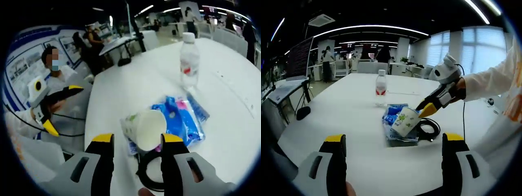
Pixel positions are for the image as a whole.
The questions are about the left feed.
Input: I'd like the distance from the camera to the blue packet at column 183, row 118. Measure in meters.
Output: The camera is 0.164 meters from the blue packet at column 183, row 118.
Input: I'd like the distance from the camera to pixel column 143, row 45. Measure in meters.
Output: The camera is 0.659 meters from pixel column 143, row 45.
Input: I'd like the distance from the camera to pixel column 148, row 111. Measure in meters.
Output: The camera is 0.139 meters from pixel column 148, row 111.
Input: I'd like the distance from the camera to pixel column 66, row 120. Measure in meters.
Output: The camera is 0.253 meters from pixel column 66, row 120.
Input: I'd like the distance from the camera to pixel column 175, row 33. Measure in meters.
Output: The camera is 3.216 meters from pixel column 175, row 33.
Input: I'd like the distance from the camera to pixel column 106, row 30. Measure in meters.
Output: The camera is 3.217 meters from pixel column 106, row 30.
